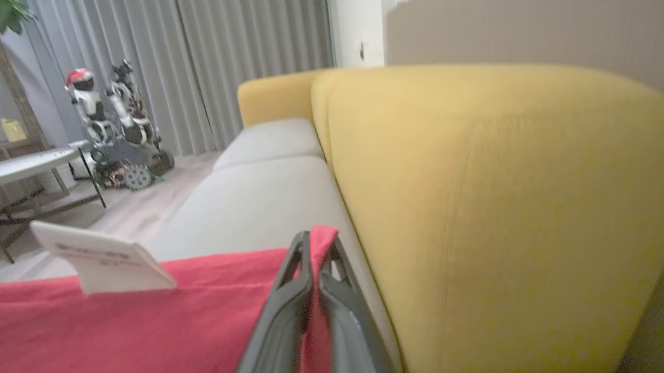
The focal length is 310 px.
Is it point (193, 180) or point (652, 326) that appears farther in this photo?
point (193, 180)

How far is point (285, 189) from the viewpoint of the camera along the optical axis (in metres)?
1.07

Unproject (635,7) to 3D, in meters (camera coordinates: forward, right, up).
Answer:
(0.403, 0.372, 0.220)

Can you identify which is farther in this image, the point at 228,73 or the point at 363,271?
the point at 228,73

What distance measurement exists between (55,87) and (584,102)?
13.961ft

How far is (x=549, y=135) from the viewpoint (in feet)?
1.05

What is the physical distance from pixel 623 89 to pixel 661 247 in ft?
0.61

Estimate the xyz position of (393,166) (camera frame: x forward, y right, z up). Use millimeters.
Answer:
(437, 83, 26)

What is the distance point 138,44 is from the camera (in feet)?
10.07

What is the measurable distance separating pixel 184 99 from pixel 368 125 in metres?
3.23

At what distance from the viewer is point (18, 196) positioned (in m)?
2.19

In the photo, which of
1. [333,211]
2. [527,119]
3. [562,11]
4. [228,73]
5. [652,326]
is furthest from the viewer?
[228,73]

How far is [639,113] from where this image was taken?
13.04 inches

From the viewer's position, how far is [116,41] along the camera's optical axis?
3046 millimetres

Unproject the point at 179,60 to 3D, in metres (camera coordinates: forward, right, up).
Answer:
(3.155, -1.529, 1.262)

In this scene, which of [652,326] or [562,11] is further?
[562,11]

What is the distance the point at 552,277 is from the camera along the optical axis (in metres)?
0.35

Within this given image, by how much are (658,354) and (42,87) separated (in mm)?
4385

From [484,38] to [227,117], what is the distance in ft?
9.99

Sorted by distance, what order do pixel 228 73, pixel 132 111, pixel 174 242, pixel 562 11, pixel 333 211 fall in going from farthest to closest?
pixel 228 73 → pixel 132 111 → pixel 333 211 → pixel 174 242 → pixel 562 11

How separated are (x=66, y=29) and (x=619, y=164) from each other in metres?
4.17

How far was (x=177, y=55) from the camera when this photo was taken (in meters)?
3.14

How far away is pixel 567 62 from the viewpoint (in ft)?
1.70
